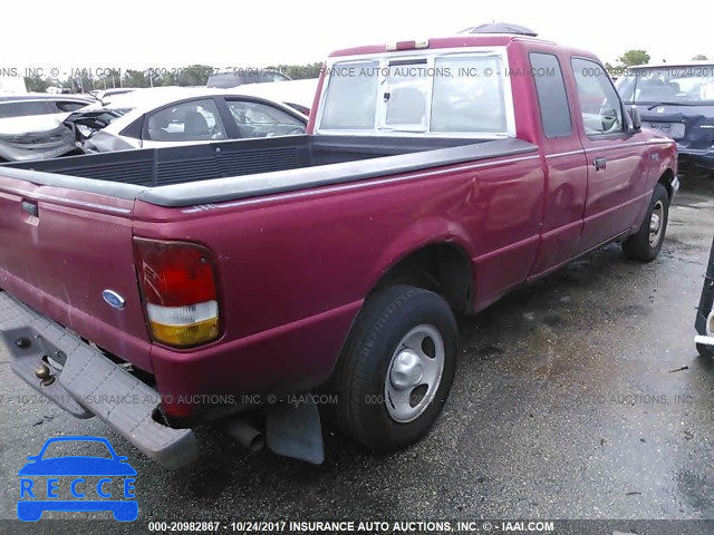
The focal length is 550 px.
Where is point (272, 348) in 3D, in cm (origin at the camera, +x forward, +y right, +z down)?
(197, -30, 29)

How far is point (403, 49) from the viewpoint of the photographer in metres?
3.76

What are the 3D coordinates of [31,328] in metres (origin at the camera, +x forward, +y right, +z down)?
(2.45, -1.45, 0.27)

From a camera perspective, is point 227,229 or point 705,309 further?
point 705,309

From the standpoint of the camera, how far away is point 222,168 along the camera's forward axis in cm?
366

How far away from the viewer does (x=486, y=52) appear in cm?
340

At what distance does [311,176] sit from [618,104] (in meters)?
3.31

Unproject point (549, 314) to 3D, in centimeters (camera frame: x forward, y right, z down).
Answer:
(414, 146, 36)

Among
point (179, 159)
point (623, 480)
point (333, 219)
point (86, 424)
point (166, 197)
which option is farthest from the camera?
point (179, 159)

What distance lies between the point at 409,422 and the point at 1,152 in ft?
25.4

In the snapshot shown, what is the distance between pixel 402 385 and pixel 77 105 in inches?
353

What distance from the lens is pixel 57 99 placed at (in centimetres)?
891

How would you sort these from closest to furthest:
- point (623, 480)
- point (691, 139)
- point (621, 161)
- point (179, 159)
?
point (623, 480)
point (179, 159)
point (621, 161)
point (691, 139)

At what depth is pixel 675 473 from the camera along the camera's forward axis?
2469 mm

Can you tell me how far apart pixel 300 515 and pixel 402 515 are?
42cm

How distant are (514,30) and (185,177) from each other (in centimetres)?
266

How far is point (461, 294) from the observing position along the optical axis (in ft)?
9.78

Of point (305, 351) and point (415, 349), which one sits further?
point (415, 349)

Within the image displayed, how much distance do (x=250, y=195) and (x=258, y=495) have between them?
1.36 metres

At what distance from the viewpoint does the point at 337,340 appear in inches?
86.4

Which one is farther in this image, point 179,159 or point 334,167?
point 179,159

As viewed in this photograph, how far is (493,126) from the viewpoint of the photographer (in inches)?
134

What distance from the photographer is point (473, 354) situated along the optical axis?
357 centimetres
